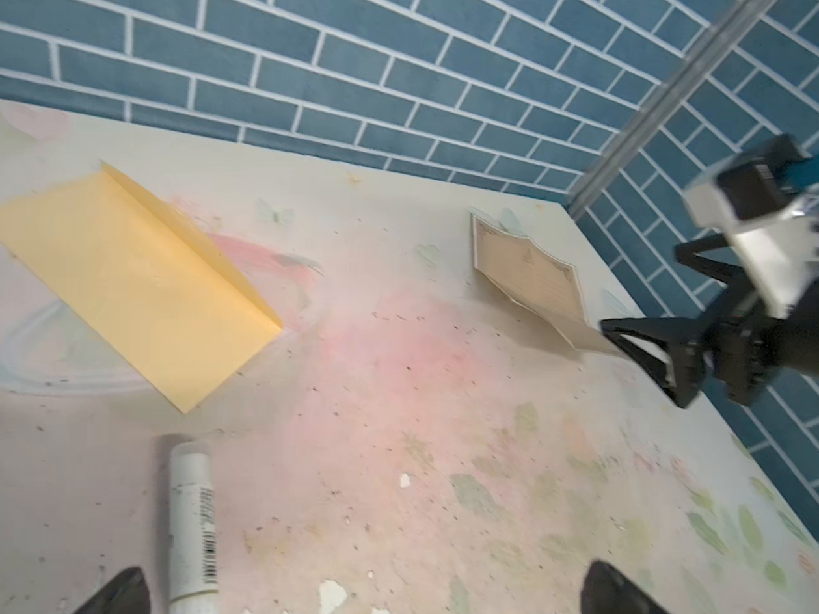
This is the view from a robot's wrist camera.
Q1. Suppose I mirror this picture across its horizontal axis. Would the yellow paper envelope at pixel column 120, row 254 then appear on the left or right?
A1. Left

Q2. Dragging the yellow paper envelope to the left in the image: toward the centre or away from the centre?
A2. Away from the centre

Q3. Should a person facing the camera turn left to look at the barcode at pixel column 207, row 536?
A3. No

